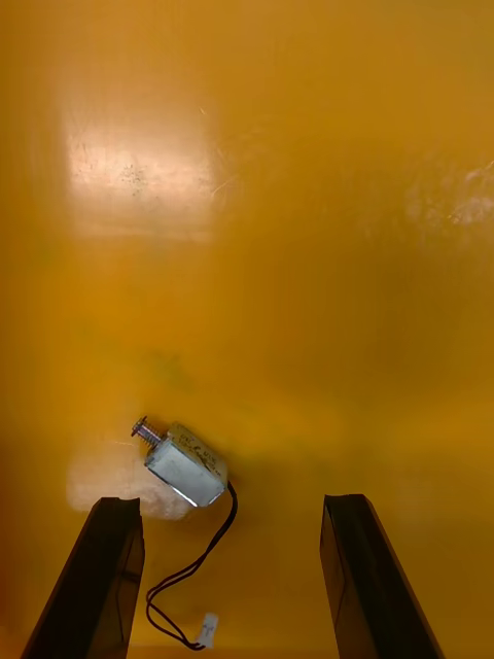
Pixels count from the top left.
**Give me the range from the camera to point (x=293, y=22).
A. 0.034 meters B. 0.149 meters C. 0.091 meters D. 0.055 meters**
C. 0.091 meters

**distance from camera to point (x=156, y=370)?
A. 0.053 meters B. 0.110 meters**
B. 0.110 meters

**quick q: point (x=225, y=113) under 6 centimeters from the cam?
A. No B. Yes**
A. No

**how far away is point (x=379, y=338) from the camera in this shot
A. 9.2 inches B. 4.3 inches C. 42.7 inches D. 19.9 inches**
B. 4.3 inches

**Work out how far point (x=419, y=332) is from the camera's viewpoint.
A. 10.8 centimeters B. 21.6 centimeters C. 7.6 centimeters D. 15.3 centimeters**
A. 10.8 centimeters

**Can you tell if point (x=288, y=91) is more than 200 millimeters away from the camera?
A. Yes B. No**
B. No

